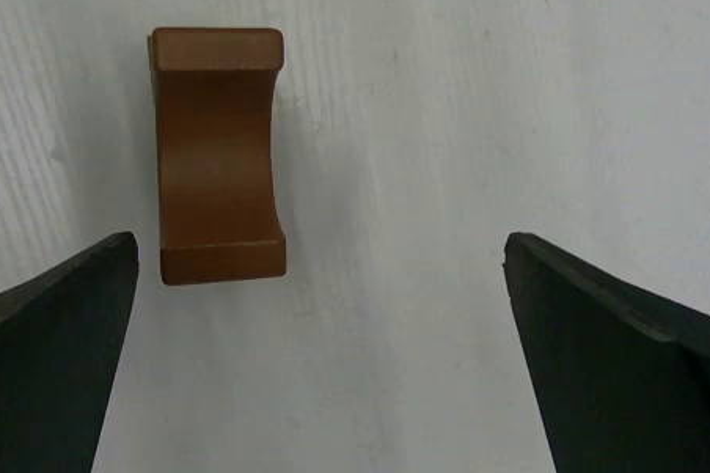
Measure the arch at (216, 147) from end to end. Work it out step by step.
Physical span ≈ 5.8 cm
Opposite edges: (216, 28), (218, 281)
Span in the image = √((218 − 216)² + (281 − 28)²) = 253 px
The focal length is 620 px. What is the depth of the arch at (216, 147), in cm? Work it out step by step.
Depth = focal length × physical span ÷ span in the image = 620 × 5.8 ÷ 253 = 14.2 cm
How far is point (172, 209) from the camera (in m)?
0.14
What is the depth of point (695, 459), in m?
0.07
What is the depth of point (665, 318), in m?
0.09
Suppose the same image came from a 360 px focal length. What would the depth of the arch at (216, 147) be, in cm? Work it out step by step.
Depth = focal length × physical span ÷ span in the image = 360 × 5.8 ÷ 253 = 8.3 cm
